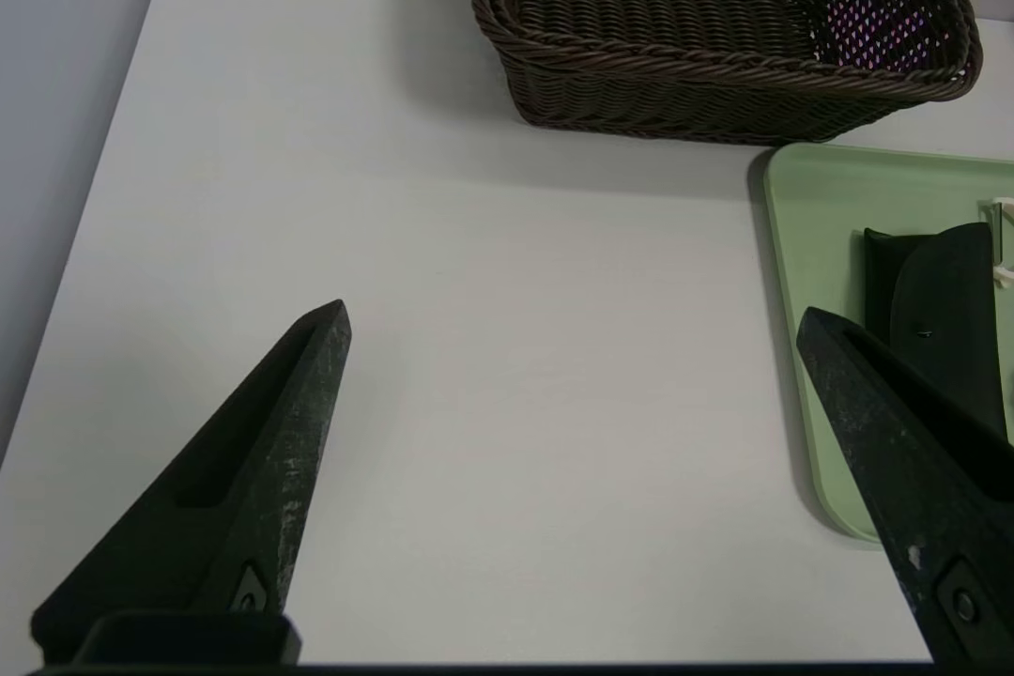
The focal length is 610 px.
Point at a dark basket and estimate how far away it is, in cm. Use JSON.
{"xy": [723, 76], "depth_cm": 32.0}
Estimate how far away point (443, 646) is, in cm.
29.0
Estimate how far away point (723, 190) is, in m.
0.413
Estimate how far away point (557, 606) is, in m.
0.302
